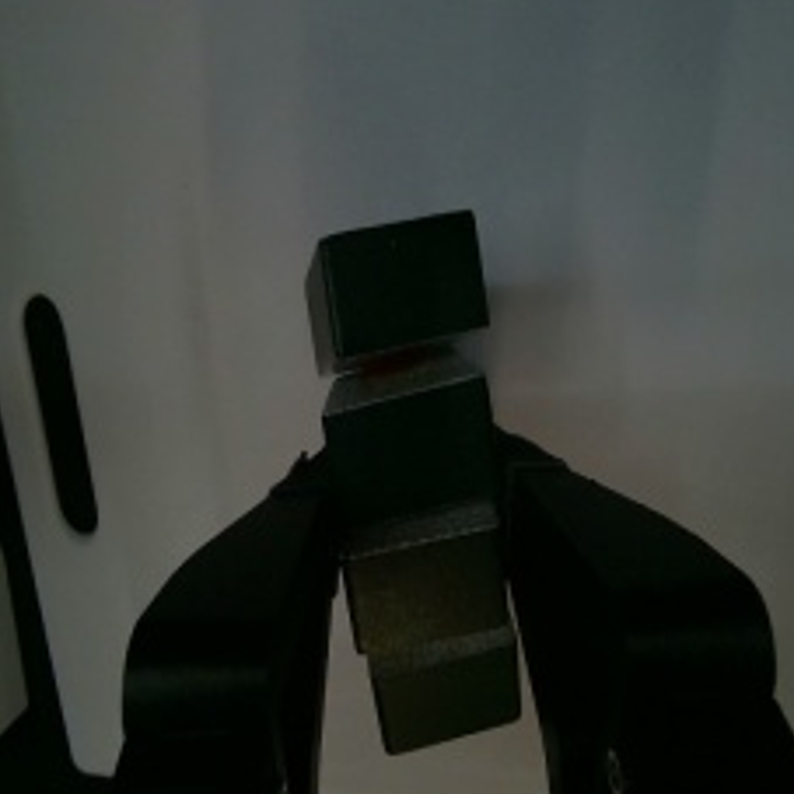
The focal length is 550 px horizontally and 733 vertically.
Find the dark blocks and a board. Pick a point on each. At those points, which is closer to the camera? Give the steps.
Dark blocks: pixel (403, 302), depth ≈ 11.2 cm
Board: pixel (529, 92), depth ≈ 16.8 cm
Comparison: 11.2 < 16.8
Closer to the camera: dark blocks
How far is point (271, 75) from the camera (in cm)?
18.3
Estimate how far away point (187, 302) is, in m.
0.204
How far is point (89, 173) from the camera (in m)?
0.204
